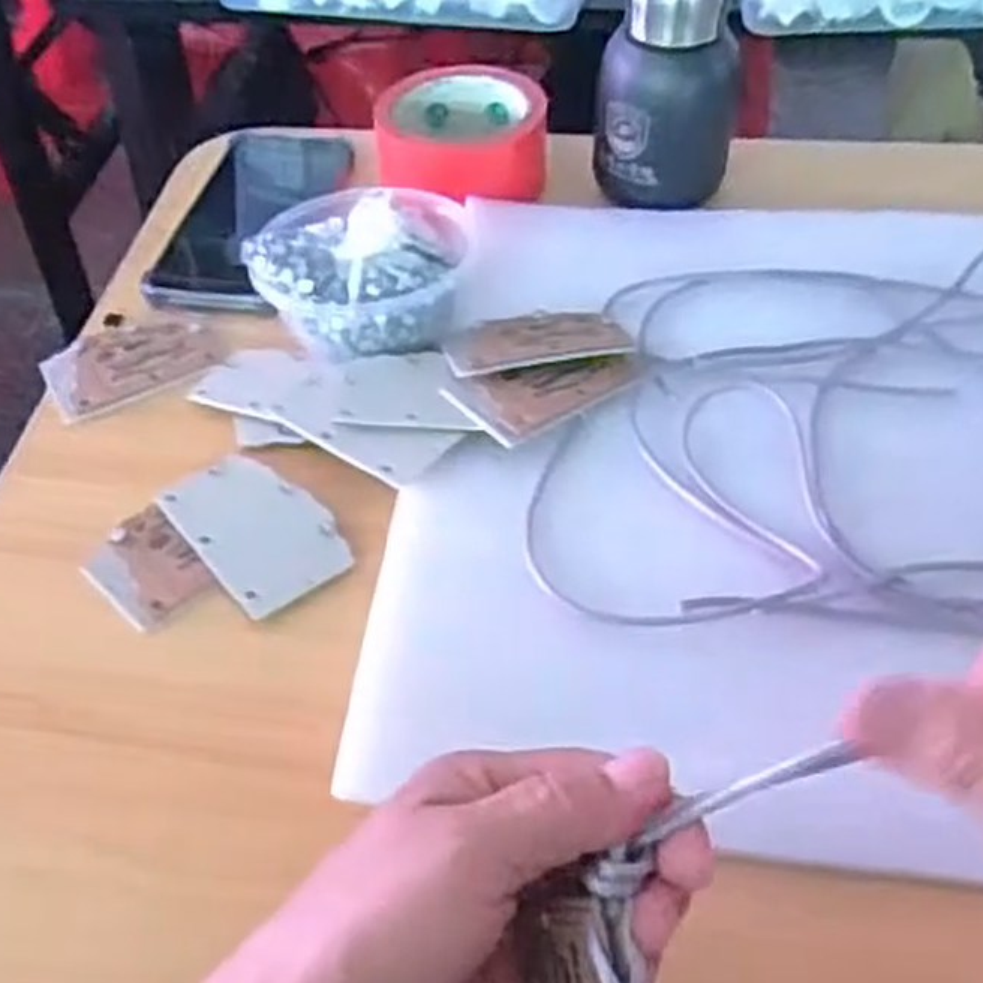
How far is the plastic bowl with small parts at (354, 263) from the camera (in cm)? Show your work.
Edges: (241, 250), (467, 250)
Real size ≈ 11.1 cm
Size in pixels = 467 − 241 = 226 px
Focal length ≈ 1160 px
Distance = focal length × real size ÷ size in pixels = 1160 × 11.1 ÷ 226 = 57.0 cm
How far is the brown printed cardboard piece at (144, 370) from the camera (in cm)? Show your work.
Edges: (49, 394), (218, 331)
Real size ≈ 9.2 cm
Size in pixels = √((218 − 49)² + (394 − 331)²) = 180 px
Distance = focal length × real size ÷ size in pixels = 1160 × 9.2 ÷ 180 = 59.3 cm
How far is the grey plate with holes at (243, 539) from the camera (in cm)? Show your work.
Edges: (209, 467), (311, 592)
Real size ≈ 7.0 cm
Size in pixels = √((311 − 209)² + (592 − 467)²) = 161 px
Distance = focal length × real size ÷ size in pixels = 1160 × 7.0 ÷ 161 = 50.4 cm
